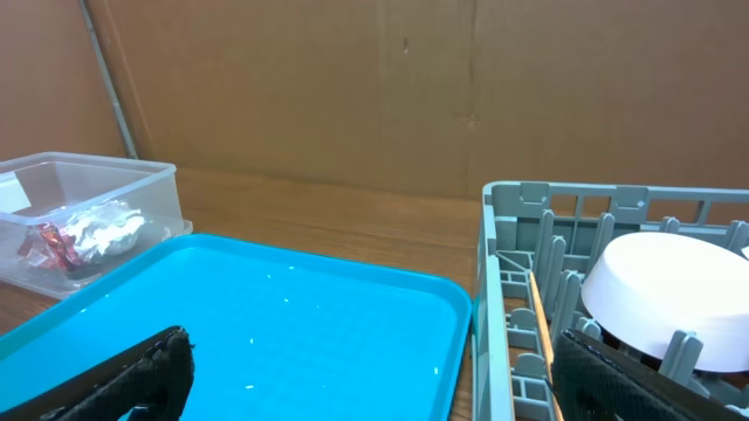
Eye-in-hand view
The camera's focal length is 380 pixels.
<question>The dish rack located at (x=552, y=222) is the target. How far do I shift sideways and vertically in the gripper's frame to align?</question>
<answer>18.5 centimeters right, 10.4 centimeters down.</answer>
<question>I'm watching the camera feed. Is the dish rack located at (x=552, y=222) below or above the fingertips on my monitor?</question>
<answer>Above.</answer>
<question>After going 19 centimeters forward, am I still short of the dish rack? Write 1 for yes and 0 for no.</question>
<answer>1</answer>
